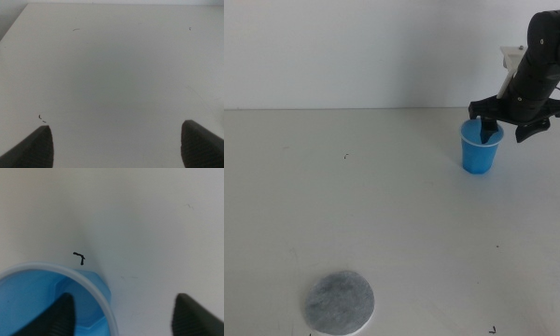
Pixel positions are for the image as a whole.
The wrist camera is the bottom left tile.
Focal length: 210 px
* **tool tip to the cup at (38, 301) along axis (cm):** 4
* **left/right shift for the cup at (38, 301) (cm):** left: 6
